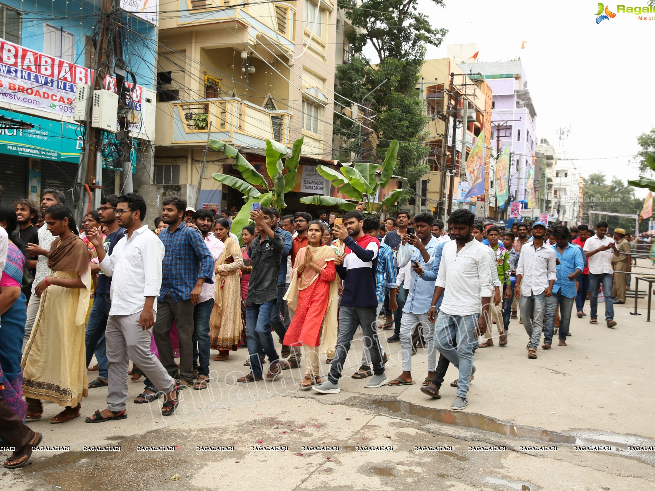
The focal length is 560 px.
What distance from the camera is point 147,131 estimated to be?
54.4 ft

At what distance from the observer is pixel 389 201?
1379 cm

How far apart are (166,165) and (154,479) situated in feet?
50.6

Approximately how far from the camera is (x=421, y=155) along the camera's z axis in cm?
2539

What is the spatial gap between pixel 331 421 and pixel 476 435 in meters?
1.25

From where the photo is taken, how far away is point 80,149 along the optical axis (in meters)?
13.6

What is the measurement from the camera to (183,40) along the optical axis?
58.4 ft

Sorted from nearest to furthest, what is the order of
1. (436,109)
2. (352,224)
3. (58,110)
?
(352,224) < (58,110) < (436,109)

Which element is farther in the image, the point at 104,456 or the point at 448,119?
the point at 448,119

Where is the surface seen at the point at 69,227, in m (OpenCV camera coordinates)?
(-2.27, -0.16, 4.87)

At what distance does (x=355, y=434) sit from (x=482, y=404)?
173 centimetres

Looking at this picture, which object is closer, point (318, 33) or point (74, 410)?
point (74, 410)

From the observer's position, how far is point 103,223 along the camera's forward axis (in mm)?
5069

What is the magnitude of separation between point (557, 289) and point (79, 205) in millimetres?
8282

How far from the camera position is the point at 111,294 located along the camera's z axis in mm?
5097

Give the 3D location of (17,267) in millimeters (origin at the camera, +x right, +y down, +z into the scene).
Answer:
(-2388, 170, 4262)

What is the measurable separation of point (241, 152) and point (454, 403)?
13313mm

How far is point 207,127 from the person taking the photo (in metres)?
16.8

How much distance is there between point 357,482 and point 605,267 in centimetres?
1055

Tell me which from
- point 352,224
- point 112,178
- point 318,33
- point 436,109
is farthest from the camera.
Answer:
point 436,109

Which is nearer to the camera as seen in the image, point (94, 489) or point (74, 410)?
point (94, 489)

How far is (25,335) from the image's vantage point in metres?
5.61

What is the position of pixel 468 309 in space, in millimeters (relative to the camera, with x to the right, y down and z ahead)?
(1406, 642, 5598)
